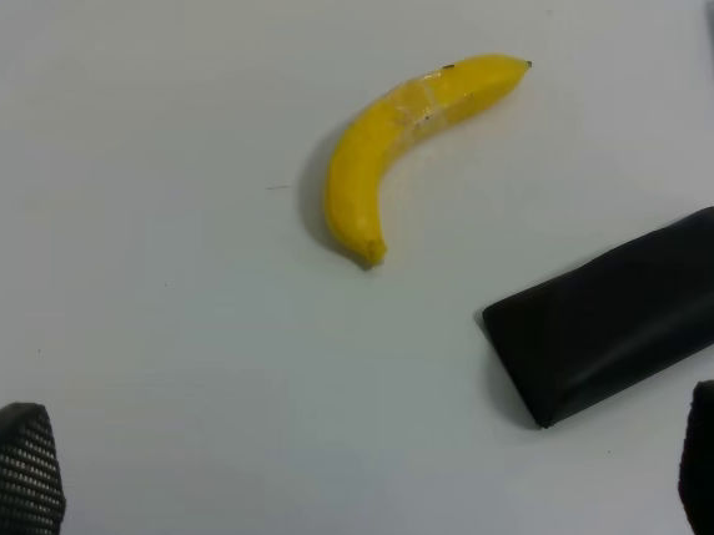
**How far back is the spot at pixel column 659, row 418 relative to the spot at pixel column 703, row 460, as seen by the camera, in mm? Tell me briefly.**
By about 268 mm.

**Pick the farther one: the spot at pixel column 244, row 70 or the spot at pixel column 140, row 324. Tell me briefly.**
That would be the spot at pixel column 244, row 70.

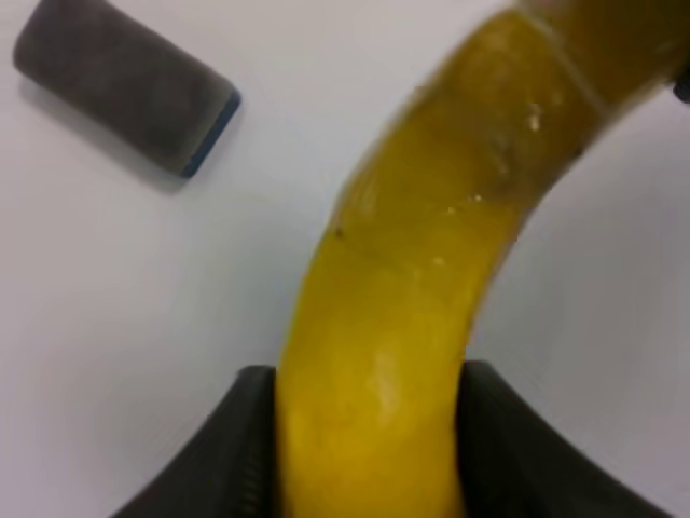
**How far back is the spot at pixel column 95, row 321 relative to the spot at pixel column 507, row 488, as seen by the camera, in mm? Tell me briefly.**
By about 249 mm.

